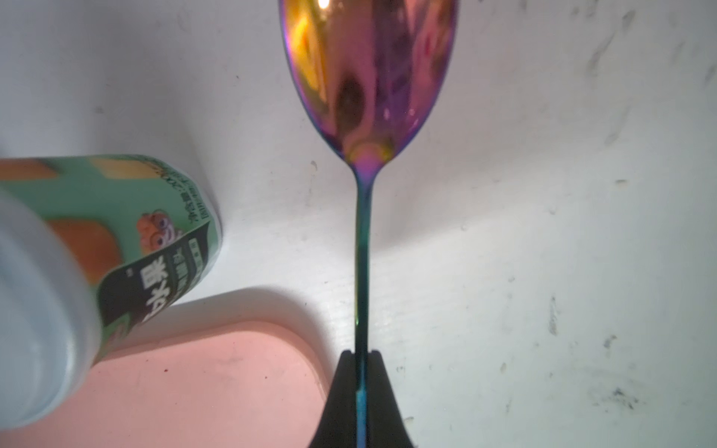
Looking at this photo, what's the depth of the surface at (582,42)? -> 0.098 m
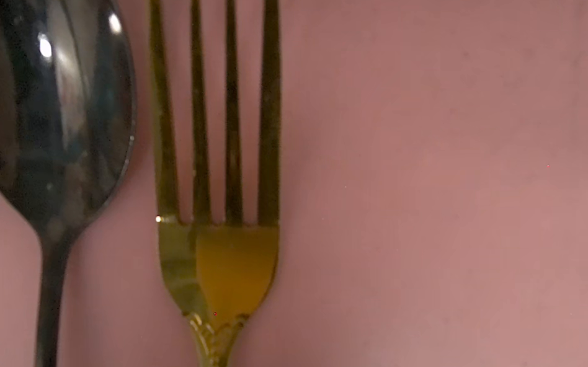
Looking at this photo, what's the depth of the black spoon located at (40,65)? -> 0.074 m
